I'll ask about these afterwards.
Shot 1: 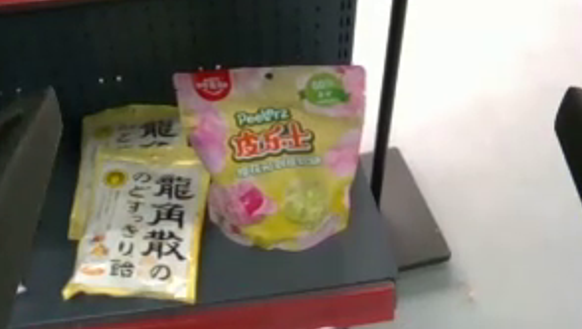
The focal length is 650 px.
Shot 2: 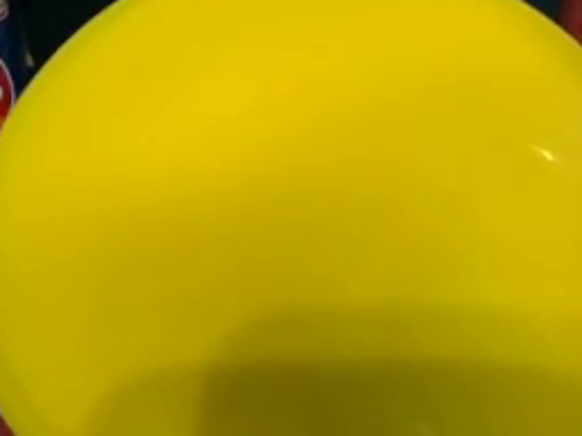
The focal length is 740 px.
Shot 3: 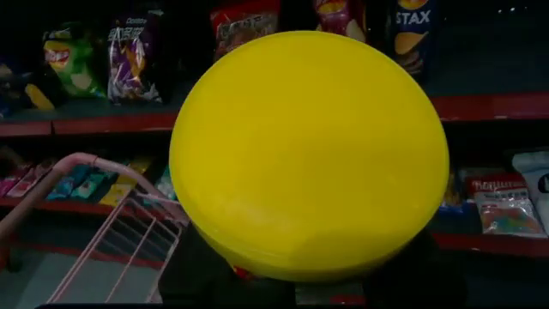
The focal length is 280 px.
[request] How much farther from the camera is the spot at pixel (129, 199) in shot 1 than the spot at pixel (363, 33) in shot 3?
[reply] 11.1 centimeters
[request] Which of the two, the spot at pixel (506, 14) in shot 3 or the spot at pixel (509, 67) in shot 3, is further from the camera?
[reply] The spot at pixel (506, 14) in shot 3
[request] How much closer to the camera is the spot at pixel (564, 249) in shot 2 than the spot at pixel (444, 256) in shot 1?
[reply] 128.0 centimeters
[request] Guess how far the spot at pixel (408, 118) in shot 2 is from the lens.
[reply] 7.1 centimeters
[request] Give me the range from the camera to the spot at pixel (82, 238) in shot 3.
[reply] 159.8 centimeters
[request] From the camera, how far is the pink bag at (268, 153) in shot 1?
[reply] 62.9 centimeters
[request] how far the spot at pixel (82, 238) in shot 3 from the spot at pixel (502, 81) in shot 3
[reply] 195.7 centimeters
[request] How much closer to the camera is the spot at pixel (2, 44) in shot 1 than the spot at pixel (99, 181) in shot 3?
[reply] 40.1 centimeters
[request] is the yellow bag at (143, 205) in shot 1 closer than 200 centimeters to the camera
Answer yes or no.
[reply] Yes
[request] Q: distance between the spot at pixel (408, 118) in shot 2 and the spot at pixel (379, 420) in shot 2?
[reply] 2.9 centimeters
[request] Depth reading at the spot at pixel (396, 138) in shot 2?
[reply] 7.0 centimeters
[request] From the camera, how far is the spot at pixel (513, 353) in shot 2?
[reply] 6.2 centimeters
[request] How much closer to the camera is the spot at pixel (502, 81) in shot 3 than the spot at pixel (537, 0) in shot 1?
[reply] 149.5 centimeters
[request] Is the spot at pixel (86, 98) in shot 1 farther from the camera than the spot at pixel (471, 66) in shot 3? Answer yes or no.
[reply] Yes
